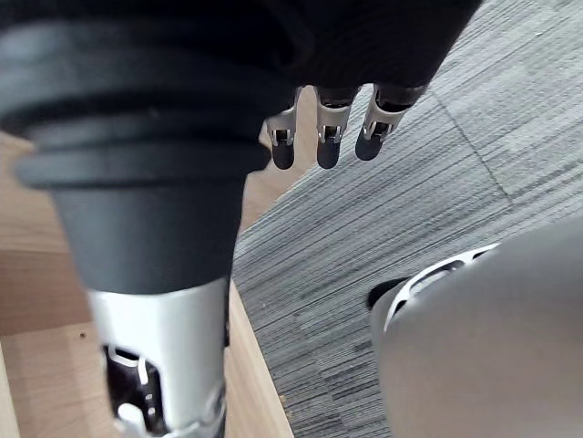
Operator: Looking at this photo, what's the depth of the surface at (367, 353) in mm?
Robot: 568
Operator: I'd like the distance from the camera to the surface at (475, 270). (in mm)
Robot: 139
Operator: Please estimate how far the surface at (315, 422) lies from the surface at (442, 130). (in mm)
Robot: 670
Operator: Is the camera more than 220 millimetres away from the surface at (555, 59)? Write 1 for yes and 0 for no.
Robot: 1
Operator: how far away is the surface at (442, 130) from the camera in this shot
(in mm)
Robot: 556
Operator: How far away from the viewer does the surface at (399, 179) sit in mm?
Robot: 578
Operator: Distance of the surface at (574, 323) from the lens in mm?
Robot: 85
